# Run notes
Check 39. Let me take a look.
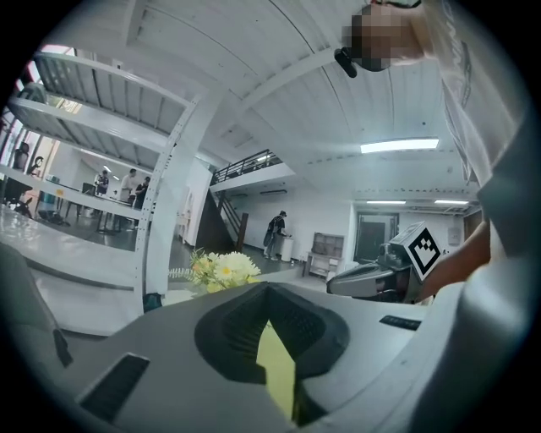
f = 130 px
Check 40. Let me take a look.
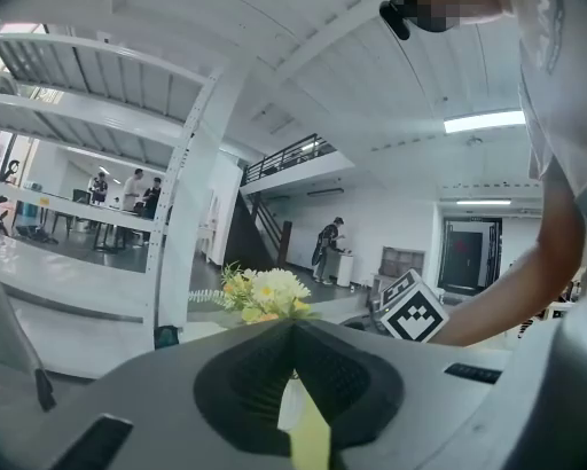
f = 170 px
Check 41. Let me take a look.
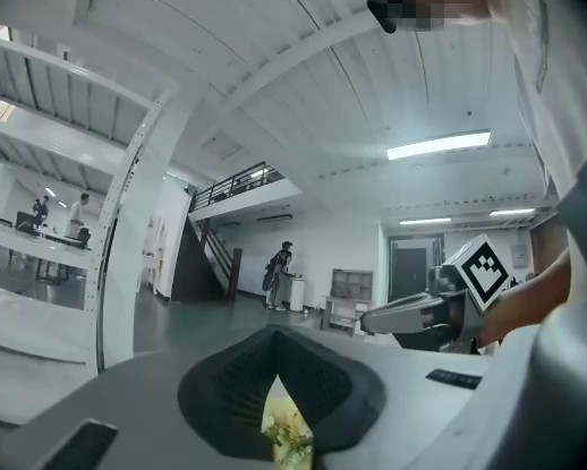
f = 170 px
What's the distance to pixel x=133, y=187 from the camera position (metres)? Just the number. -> 0.88
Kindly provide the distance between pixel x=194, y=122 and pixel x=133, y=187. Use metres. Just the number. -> 5.52
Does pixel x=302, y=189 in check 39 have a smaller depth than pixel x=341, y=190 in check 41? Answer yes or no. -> No.
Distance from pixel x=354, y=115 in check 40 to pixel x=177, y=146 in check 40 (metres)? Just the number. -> 2.28
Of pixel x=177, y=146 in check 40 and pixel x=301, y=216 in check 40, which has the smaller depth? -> pixel x=177, y=146 in check 40
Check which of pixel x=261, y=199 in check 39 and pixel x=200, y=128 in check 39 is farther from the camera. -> pixel x=261, y=199 in check 39
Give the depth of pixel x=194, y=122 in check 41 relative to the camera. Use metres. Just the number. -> 4.57
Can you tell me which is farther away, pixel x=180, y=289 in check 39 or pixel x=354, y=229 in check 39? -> pixel x=354, y=229 in check 39
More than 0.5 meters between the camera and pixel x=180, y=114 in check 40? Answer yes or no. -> Yes.
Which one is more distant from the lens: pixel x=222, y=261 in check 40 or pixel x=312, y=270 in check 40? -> pixel x=312, y=270 in check 40
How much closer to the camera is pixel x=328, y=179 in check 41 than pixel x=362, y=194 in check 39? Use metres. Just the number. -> 0.76
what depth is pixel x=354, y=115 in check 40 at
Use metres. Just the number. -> 2.00
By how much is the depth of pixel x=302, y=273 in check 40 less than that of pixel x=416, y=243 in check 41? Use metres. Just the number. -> 1.46
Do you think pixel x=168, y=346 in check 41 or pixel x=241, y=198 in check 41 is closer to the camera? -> pixel x=168, y=346 in check 41
